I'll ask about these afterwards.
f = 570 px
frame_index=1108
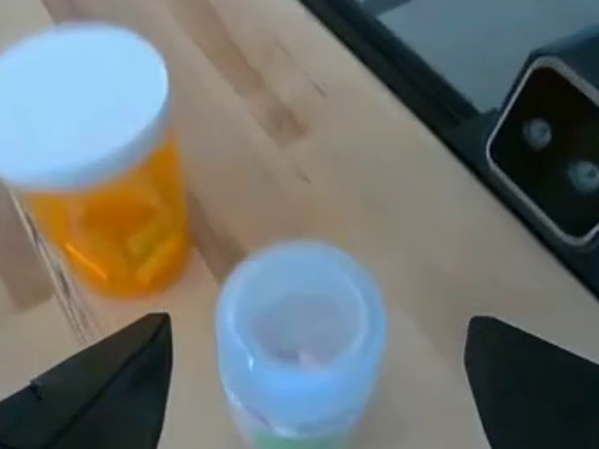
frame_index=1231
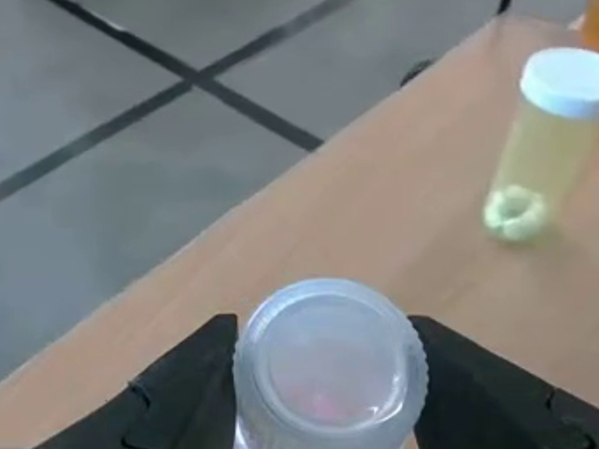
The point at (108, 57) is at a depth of 208.8 cm.
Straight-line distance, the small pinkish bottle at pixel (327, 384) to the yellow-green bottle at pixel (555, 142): 11.7 cm.
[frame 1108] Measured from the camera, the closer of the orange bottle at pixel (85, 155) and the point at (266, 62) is the orange bottle at pixel (85, 155).
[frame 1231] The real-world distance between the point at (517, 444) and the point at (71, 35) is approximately 243.8 cm.
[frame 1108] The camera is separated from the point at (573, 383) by 7.7 cm.
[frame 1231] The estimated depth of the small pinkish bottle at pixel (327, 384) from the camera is 9.2 cm.
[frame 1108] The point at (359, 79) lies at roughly 22.4 cm from the camera.
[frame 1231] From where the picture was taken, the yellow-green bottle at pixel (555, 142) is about 17.0 cm away.
